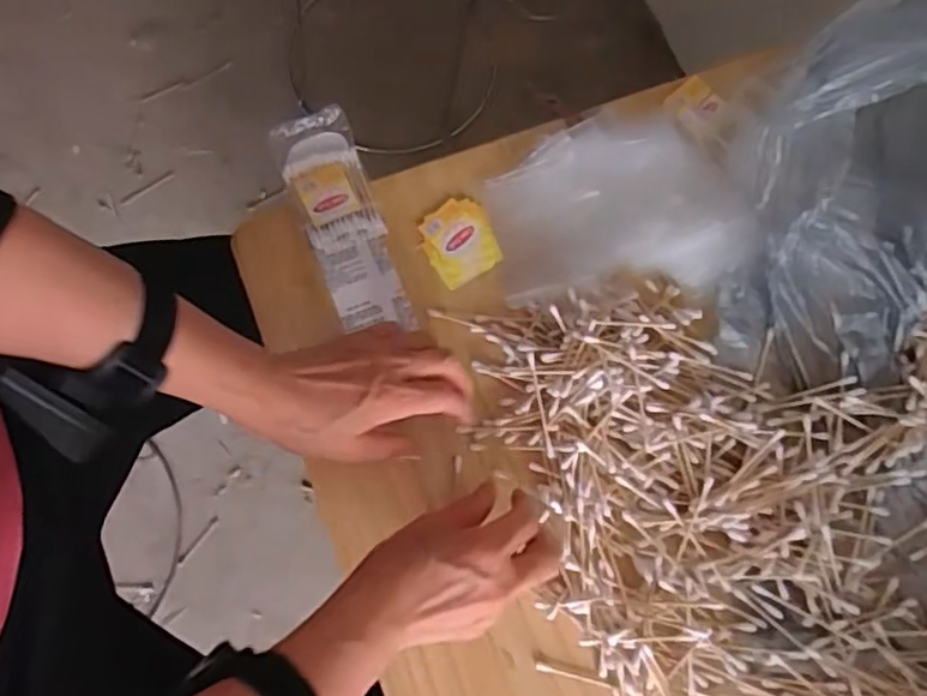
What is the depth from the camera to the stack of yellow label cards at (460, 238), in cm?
55.4
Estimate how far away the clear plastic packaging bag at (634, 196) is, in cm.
54.1
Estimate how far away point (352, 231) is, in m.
0.547
